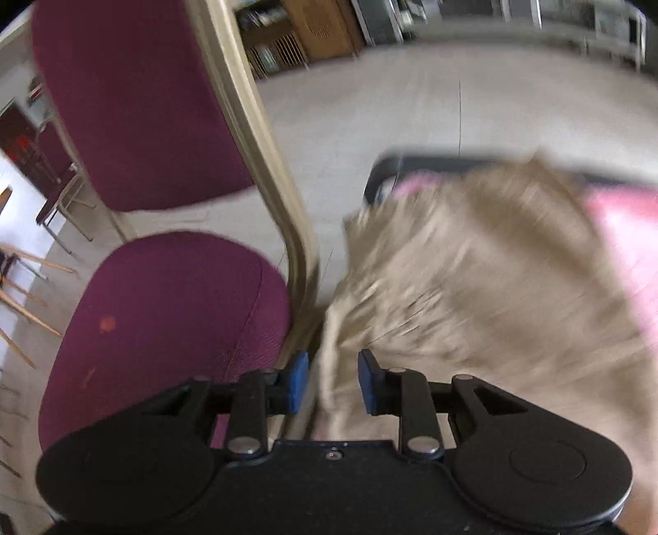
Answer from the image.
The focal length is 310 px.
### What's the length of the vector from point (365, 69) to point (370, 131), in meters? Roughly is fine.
0.69 meters

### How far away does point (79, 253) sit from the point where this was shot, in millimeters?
1415 millimeters

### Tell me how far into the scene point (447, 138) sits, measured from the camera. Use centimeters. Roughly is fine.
87 centimeters

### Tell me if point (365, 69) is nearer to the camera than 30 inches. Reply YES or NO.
NO

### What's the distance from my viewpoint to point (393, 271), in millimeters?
234 millimeters

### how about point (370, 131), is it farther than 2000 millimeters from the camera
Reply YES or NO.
NO

